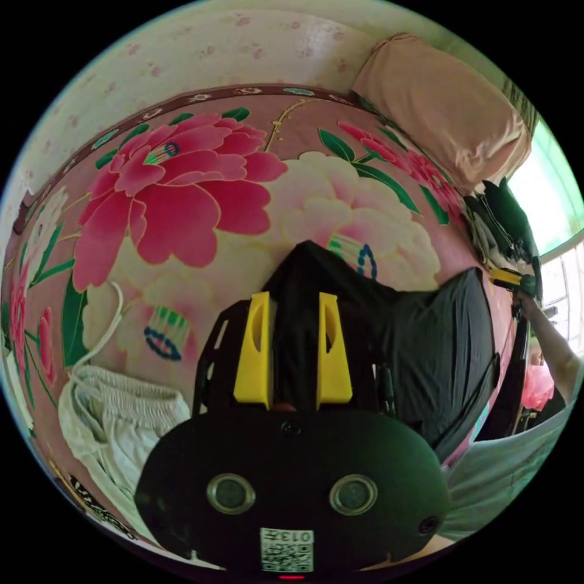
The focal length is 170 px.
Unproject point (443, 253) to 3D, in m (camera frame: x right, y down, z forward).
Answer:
(0.397, -0.114, 0.347)

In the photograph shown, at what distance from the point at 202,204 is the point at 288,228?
150 millimetres

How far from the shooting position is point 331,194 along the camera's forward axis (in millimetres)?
299

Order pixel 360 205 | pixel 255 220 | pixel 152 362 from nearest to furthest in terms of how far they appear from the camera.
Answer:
pixel 152 362, pixel 255 220, pixel 360 205

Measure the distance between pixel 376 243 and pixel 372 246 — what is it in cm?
1.5

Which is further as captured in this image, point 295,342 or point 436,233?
point 436,233

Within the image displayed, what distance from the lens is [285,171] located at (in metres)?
0.293

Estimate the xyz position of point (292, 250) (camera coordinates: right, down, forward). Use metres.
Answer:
(-0.005, -0.067, 0.248)

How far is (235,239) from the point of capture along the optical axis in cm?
23.4

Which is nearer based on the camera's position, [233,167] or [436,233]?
[233,167]

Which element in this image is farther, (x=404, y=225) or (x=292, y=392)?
(x=404, y=225)

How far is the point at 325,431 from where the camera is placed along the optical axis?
0.144 feet

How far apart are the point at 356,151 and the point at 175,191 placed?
0.495 m

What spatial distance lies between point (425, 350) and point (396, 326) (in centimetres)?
8.9

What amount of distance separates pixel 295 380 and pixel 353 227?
10.54 inches

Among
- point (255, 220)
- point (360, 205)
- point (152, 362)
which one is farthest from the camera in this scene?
point (360, 205)

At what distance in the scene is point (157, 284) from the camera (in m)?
0.193

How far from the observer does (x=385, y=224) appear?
0.311m

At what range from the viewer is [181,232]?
8.59 inches

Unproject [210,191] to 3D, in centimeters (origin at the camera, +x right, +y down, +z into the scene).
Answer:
(-14.9, -18.3, 24.6)

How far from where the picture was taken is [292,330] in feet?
0.716

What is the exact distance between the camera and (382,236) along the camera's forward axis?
0.982 ft

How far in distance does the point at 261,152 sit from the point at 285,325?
0.372m
